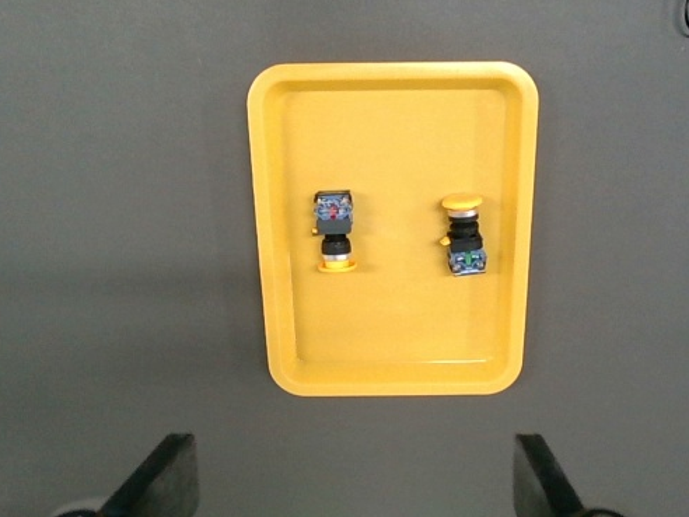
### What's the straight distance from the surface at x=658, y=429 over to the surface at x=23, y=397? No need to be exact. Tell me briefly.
~72 centimeters

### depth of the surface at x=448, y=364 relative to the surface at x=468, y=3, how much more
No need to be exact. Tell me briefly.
It's 10 centimeters farther away.

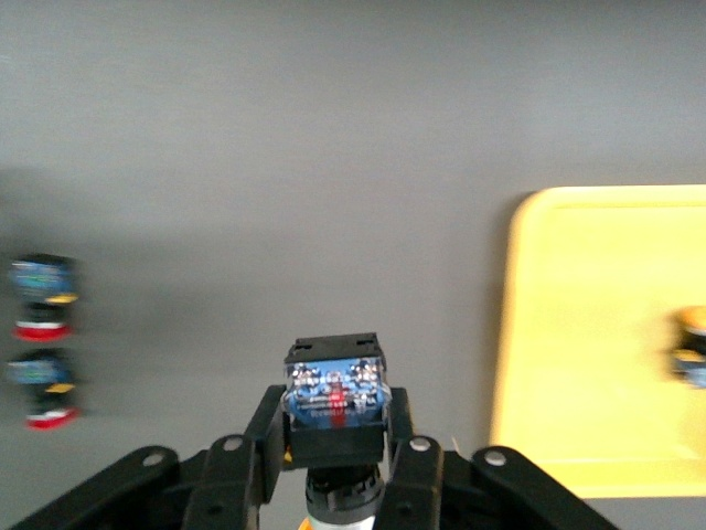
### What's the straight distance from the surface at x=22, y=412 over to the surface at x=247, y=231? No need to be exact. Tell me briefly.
~33 centimeters

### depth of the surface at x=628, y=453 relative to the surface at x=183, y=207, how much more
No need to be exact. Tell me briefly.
It's 8 centimeters farther away.

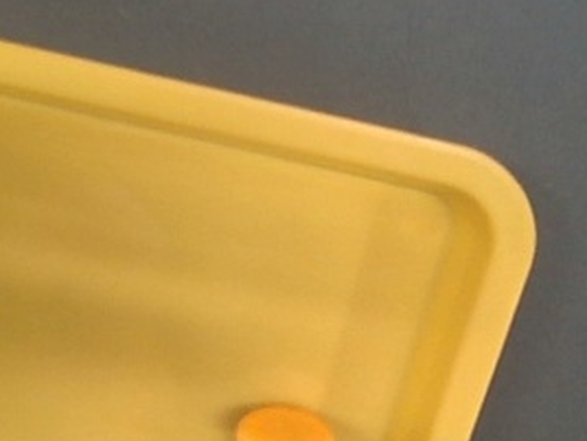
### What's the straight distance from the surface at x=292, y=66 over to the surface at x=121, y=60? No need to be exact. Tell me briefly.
~6 centimeters

